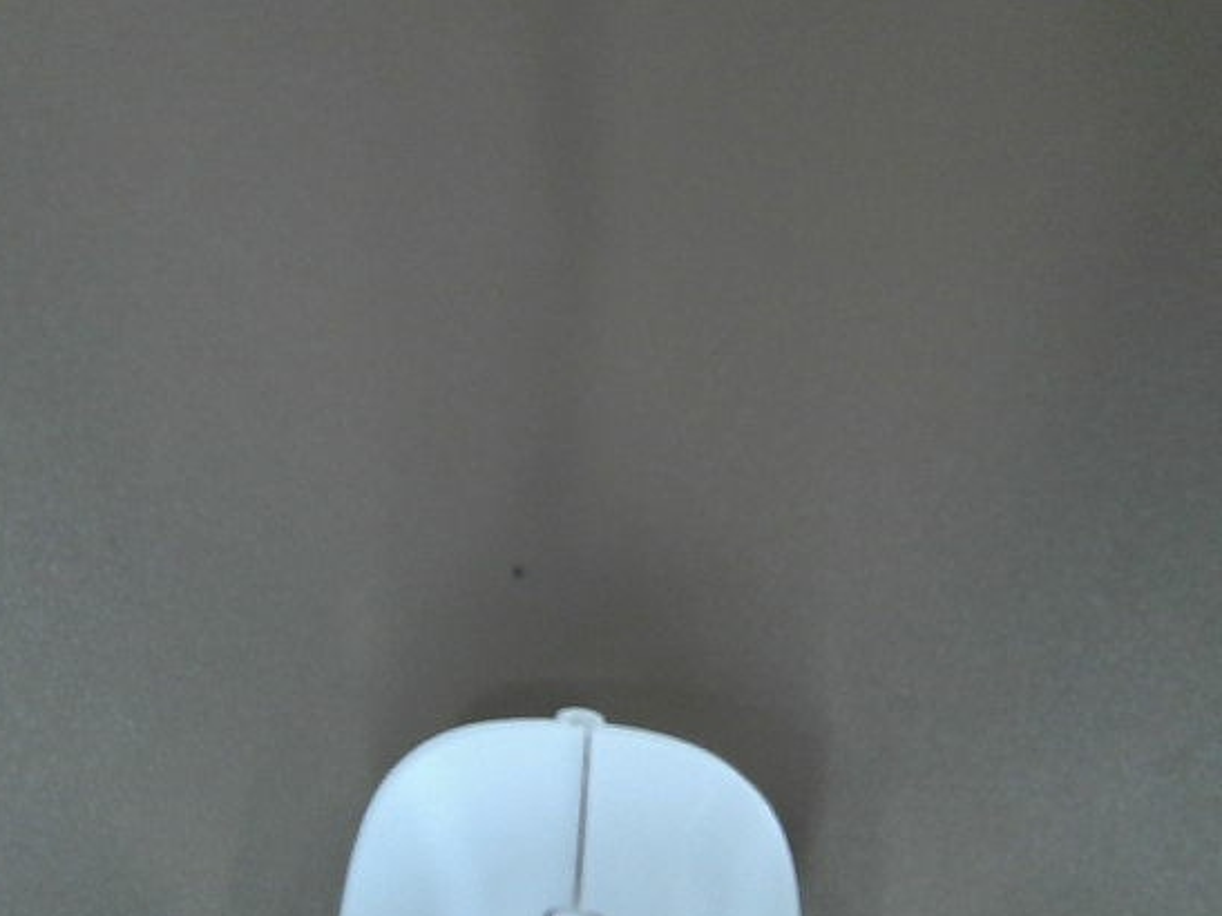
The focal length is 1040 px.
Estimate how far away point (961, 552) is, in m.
0.140
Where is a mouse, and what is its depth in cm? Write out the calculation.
Position in the image: (575, 892)
Opposite edges: (345, 888), (796, 888)
Apparent span = 796 - 345 = 451 px
True span ≈ 6.0 cm
Depth = focal length × true span / apparent span = 1040 × 6.0 / 451 = 13.8 cm
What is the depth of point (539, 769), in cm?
13.6
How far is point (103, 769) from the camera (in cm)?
15.2
